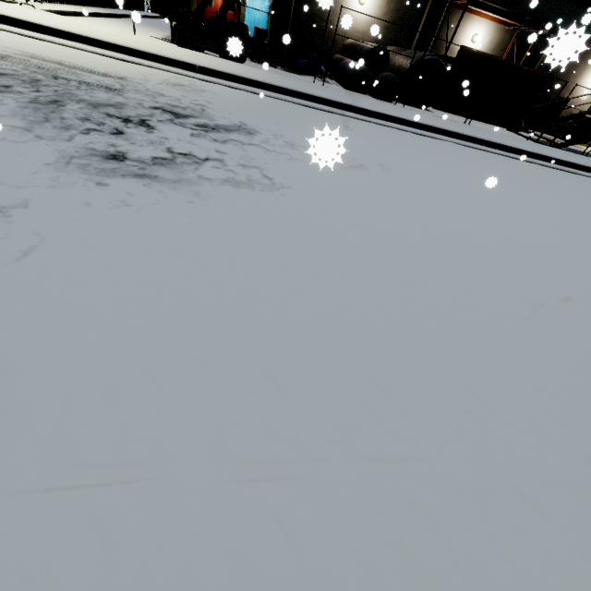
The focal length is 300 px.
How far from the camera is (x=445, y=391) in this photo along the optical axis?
187 cm

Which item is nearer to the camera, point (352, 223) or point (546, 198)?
point (352, 223)

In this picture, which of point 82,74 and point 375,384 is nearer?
point 375,384

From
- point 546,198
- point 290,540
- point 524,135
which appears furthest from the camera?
point 524,135

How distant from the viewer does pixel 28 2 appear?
9469 millimetres

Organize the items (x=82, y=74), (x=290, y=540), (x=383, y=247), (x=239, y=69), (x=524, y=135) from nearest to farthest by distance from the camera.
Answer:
(x=290, y=540) → (x=383, y=247) → (x=82, y=74) → (x=239, y=69) → (x=524, y=135)

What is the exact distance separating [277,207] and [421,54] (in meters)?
14.8

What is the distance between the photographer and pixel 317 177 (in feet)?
13.8

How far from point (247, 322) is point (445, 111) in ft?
44.2

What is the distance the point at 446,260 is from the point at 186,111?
503cm

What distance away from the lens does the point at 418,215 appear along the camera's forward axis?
13.1 ft

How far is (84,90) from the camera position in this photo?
15.7 feet

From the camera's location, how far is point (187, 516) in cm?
113

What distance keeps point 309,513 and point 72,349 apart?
1388mm

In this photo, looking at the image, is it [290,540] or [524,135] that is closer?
[290,540]

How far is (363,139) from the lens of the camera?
6.73 m

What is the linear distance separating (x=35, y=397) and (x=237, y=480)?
98cm

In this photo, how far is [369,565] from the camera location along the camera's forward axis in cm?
114

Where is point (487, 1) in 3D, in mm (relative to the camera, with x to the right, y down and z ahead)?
(9635, -14790, 14859)

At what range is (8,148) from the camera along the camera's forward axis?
2.87 meters

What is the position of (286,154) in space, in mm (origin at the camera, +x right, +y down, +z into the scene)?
(-139, -2228, 4676)

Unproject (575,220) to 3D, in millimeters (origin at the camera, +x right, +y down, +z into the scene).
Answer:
(5398, -1450, 5691)

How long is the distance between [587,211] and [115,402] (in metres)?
9.24
